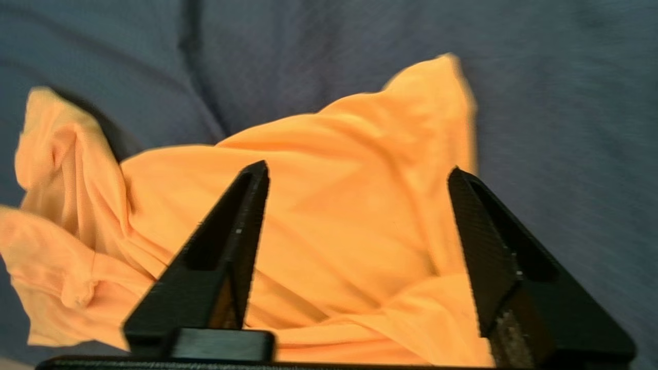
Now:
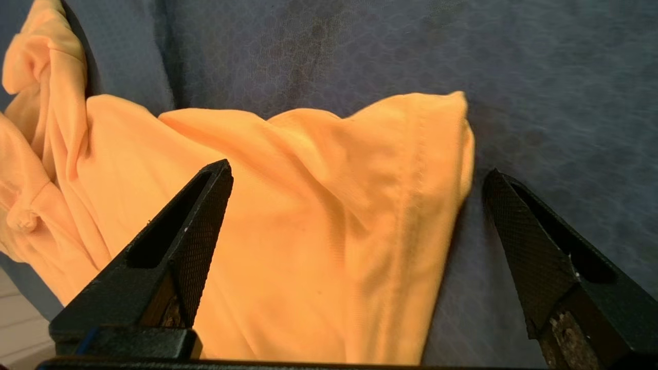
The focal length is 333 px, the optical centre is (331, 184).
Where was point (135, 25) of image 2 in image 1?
[160, 86]
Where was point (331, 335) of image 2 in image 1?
[417, 241]
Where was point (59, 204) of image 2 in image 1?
[119, 264]
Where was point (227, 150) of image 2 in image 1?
[293, 147]
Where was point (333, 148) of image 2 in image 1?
[380, 113]
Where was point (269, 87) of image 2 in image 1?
[305, 93]
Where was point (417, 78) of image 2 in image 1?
[415, 53]
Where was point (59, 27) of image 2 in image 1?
[75, 112]
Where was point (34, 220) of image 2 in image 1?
[92, 291]
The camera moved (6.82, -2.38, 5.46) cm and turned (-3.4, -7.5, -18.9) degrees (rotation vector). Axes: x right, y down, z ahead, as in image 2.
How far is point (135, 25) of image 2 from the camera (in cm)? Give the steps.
Match in image 1: (160, 86)
Lens distortion: small
Corrected for the turn = (160, 86) rotated by (3.4, 7.5, 18.9) degrees = (250, 28)
Shift in x = 250 - 135 = 115 px
Pixels from centre = 250 - 331 = -81 px
Depth = (focal length * move right - pixels from centre * move ahead) / shift = (333 * 6.82 - (-81) * 5.46) / 115 = (2271.06 - (-442.26)) / 115 = 2713.32 / 115 = 23.6 cm
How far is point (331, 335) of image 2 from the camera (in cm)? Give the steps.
Match in image 1: (417, 241)
Lens distortion: small
Corrected for the turn = (417, 241) rotated by (3.4, 7.5, 18.9) degrees = (442, 256)
Shift in x = 442 - 331 = 111 px
Pixels from centre = 442 - 331 = 111 px
Depth = (focal length * move right - pixels from centre * move ahead) / shift = (333 * 6.82 - 111 * 5.46) / 111 = (2271.06 - 606.06) / 111 = 1665 / 111 = 15.0 cm
